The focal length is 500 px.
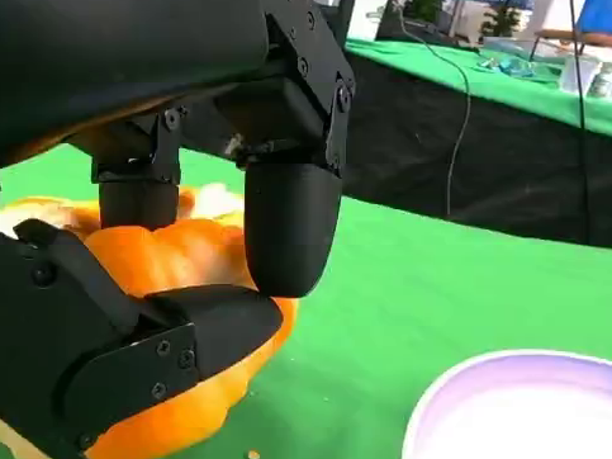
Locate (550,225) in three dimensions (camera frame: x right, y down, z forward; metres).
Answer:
(0.410, -0.008, 0.860)

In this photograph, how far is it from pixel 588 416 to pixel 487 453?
0.060 meters

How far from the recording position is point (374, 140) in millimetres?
837

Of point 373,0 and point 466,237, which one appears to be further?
point 373,0

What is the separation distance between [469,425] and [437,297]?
115 mm

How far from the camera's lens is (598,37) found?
856 mm

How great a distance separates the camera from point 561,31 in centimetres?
98.7

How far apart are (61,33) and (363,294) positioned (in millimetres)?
267

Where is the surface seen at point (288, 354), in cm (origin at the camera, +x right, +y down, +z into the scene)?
(-0.9, 6.1, 24.6)

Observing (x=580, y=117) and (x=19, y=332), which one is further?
(x=580, y=117)

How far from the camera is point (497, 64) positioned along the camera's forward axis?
37.41 inches

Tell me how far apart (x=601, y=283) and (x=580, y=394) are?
0.179 meters

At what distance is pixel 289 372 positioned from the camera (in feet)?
0.768

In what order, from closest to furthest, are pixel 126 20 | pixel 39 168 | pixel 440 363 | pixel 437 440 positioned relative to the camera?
pixel 126 20 → pixel 437 440 → pixel 440 363 → pixel 39 168

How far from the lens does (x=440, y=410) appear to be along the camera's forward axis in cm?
20.3

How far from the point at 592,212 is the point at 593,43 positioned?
296 mm

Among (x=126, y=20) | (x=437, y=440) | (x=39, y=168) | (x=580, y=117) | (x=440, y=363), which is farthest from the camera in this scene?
(x=580, y=117)

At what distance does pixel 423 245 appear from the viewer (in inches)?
15.49

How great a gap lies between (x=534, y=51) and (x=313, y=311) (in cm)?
122.0

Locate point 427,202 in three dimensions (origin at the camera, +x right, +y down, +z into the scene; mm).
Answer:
(207, -48, 868)

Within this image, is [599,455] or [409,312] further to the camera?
[409,312]

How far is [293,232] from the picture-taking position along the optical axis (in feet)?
0.399

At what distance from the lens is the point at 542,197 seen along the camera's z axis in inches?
33.13
